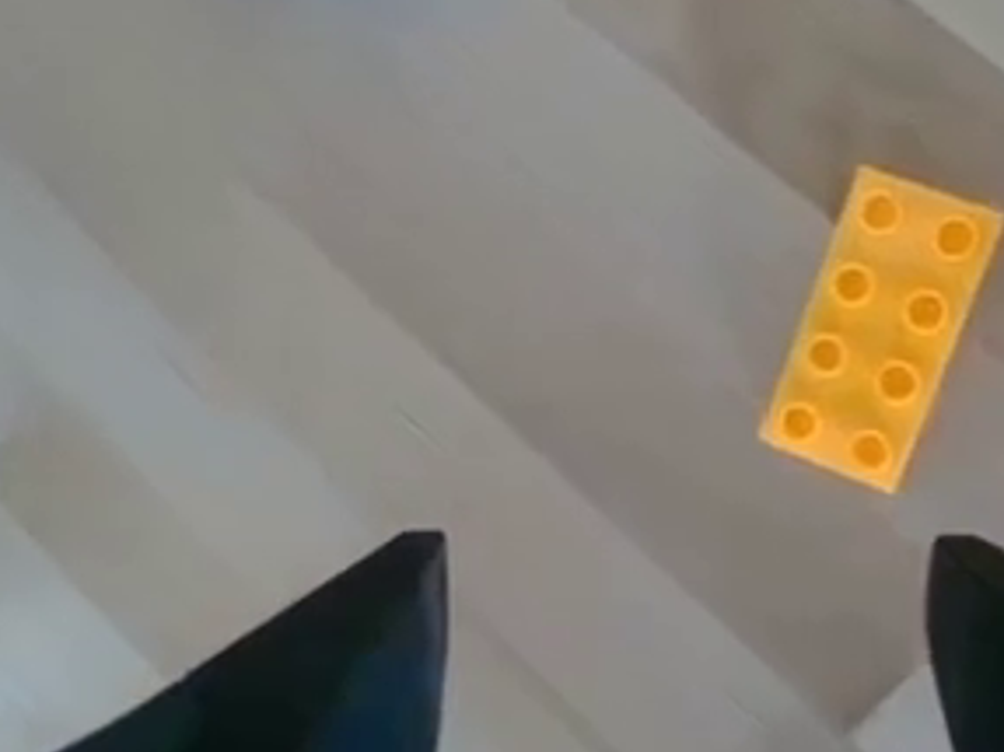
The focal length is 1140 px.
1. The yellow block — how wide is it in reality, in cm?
3.3
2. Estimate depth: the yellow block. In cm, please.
25.0
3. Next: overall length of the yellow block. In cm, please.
6.5
